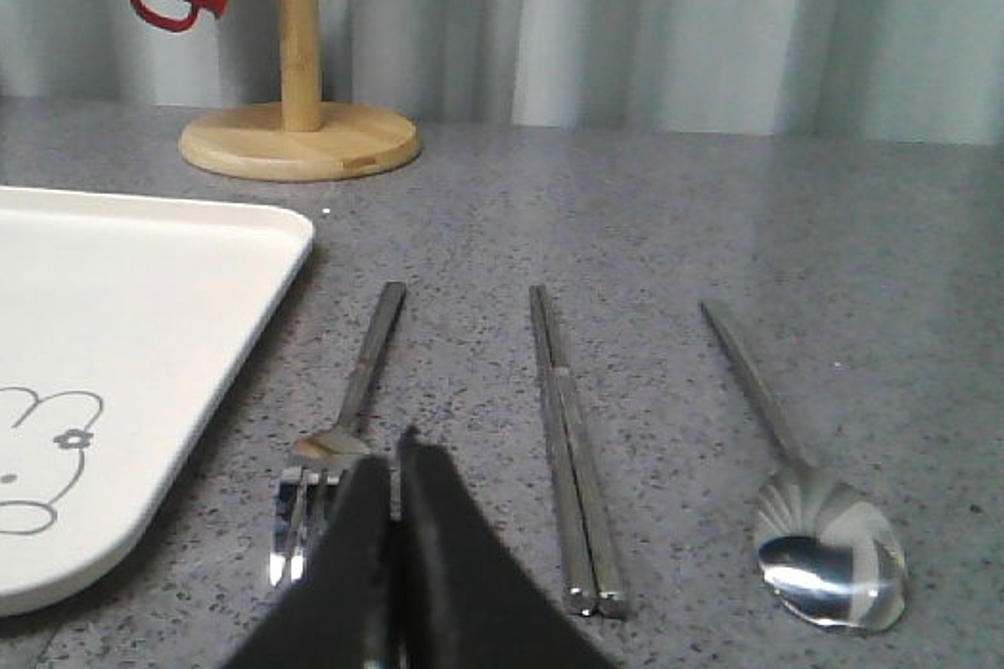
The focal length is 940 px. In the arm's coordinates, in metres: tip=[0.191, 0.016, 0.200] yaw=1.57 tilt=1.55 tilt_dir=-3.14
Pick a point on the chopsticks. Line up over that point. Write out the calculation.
Chopsticks: pixel (571, 438)
Where the gripper would land: below the picture
Gap right in the picture ≈ 0.054 m
Gap up in the picture ≈ 0.157 m
Picture right, in the arm's axes = (cos(yaw), sin(yaw)) = (cos(1.57), sin(1.57)) = (0.001, 1.000)
Picture up, in the arm's axes = (-sin(yaw), cos(yaw)) = (-1.000, 0.001)
Move = gap right * picture right + gap up * picture up = 0.054 * (0.001, 1.000) + 0.157 * (-1.000, 0.001) = (-0.157, 0.054) m
Goal = tip + move = (0.191, 0.016) + (-0.157, 0.054) = (0.034, 0.070) m
Distance to move = sqrt((-0.157)^2 + 0.054^2) = 0.166 m
Lined up already (within 0.02 m)? 0.166 >= 0.02, so no
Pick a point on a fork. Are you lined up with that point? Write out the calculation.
Fork: pixel (345, 422)
Where the gripper would land: below the picture
Gap right in the picture ≈ -0.017 m
Gap up in the picture ≈ 0.164 m
Picture right, in the arm's axes = (cos(yaw), sin(yaw)) = (cos(1.57), sin(1.57)) = (0.001, 1.000)
Picture up, in the arm's axes = (-sin(yaw), cos(yaw)) = (-1.000, 0.001)
Move = gap right * picture right + gap up * picture up = -0.017 * (0.001, 1.000) + 0.164 * (-1.000, 0.001) = (-0.164, -0.017) m
Goal = tip + move = (0.191, 0.016) + (-0.164, -0.017) = (0.027, -0.001) m
Distance to move = sqrt((-0.164)^2 + (-0.017)^2) = 0.165 m
Lined up (within 0.02 m)? 0.165 >= 0.02, so no
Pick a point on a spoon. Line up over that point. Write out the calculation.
Spoon: pixel (805, 497)
Where the gripper would land: below the picture
Gap right in the picture ≈ 0.113 m
Gap up in the picture ≈ 0.127 m
Picture right, in the arm's axes = (cos(yaw), sin(yaw)) = (cos(1.57), sin(1.57)) = (0.001, 1.000)
Picture up, in the arm's axes = (-sin(yaw), cos(yaw)) = (-1.000, 0.001)
Move = gap right * picture right + gap up * picture up = 0.113 * (0.001, 1.000) + 0.127 * (-1.000, 0.001) = (-0.127, 0.113) m
Goal = tip + move = (0.191, 0.016) + (-0.127, 0.113) = (0.064, 0.129) m
Distance to move = sqrt((-0.127)^2 + 0.113^2) = 0.170 m
Lined up already (within 0.02 m)? 0.170 >= 0.02, so no
